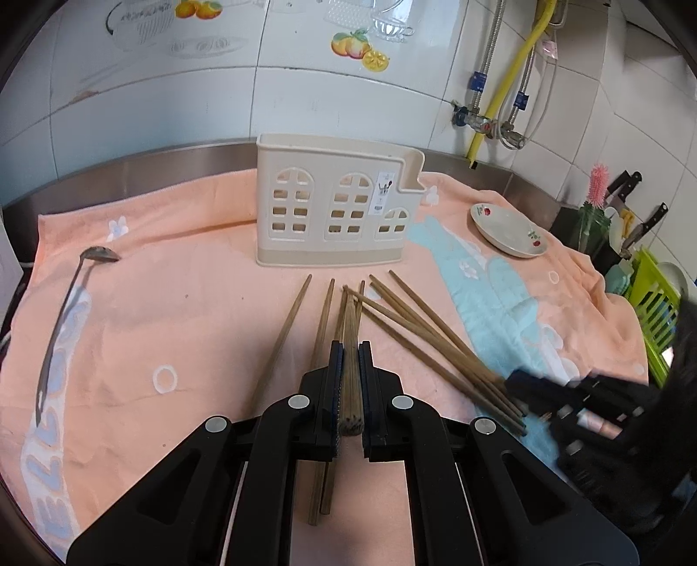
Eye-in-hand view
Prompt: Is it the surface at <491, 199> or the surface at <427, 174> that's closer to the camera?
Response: Between the surface at <491, 199> and the surface at <427, 174>, the one more in the foreground is the surface at <427, 174>.

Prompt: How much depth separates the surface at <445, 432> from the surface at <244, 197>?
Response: Depth-wise, the surface at <244, 197> exceeds the surface at <445, 432> by 27.1 centimeters.

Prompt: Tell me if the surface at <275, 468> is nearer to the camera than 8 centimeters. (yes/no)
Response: yes

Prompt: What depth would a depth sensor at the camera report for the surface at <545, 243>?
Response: Judging by eye, the surface at <545, 243> is 45.4 centimeters from the camera.

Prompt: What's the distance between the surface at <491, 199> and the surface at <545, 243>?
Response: Going straight from the surface at <491, 199> to the surface at <545, 243> covers 16.5 centimeters.

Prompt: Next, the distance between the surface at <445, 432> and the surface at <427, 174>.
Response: The segment joining the surface at <445, 432> and the surface at <427, 174> has a length of 48.6 centimeters.

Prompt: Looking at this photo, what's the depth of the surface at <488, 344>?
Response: Looking through the camera, the surface at <488, 344> is about 27.7 centimeters away.

